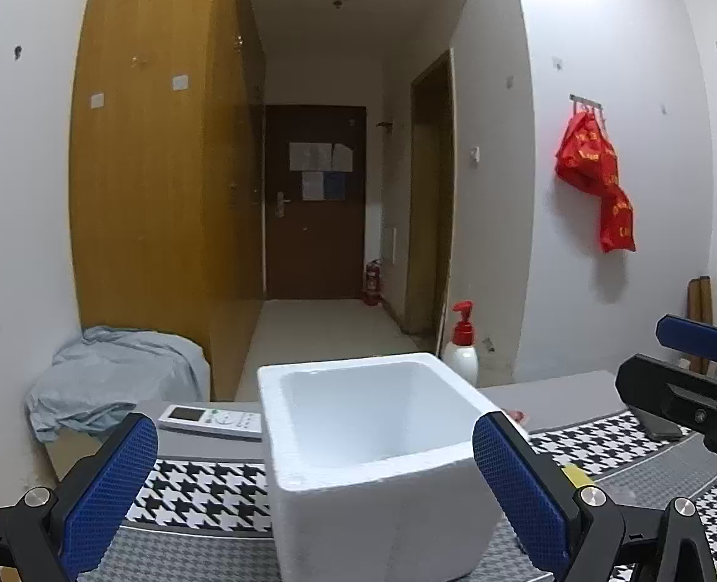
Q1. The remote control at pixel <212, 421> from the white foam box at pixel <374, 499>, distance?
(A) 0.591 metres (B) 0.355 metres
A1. (B)

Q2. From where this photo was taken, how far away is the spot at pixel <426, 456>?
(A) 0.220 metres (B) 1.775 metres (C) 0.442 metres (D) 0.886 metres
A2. (A)

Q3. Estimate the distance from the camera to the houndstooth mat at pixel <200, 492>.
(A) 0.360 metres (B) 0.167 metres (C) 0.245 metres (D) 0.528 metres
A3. (A)

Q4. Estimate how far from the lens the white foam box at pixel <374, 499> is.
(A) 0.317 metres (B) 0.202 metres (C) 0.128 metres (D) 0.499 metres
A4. (B)

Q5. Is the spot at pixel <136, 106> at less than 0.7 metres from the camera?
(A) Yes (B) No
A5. (B)

